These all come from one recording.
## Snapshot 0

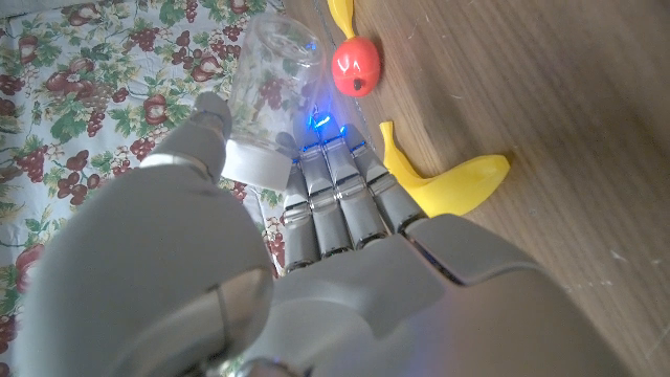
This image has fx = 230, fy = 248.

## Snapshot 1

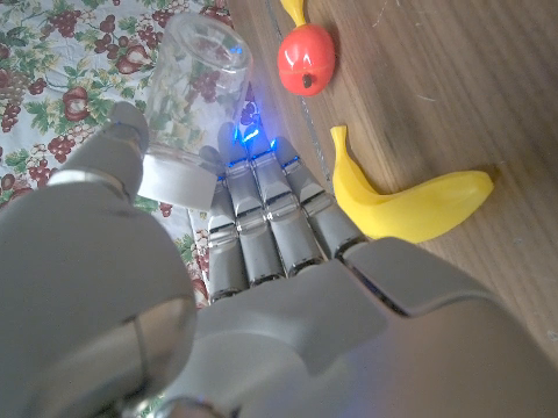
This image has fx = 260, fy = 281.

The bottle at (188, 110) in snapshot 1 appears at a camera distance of 12.4 cm.
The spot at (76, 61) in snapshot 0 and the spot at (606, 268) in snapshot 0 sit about 107.4 cm from each other.
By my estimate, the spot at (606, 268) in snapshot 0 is 11.8 cm from the camera.
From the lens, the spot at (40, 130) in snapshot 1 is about 56.3 cm away.
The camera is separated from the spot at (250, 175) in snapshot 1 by 13.2 cm.
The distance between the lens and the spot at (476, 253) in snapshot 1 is 17.0 cm.
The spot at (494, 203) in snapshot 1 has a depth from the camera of 15.2 cm.
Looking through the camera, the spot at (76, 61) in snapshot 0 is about 65.8 cm away.
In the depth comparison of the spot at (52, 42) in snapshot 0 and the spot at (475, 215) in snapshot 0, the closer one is the spot at (475, 215) in snapshot 0.
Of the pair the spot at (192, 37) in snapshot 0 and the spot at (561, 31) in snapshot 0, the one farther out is the spot at (192, 37) in snapshot 0.
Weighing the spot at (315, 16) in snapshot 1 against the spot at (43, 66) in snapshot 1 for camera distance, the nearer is the spot at (315, 16) in snapshot 1.
